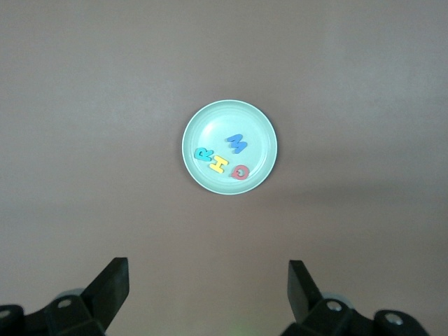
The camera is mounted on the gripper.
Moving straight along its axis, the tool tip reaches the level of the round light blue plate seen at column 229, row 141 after 431 mm.
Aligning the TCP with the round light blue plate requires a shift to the right.
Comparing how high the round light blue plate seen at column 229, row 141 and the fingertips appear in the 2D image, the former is higher.
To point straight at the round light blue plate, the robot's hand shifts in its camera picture up.
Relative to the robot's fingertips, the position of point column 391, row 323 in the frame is lower.
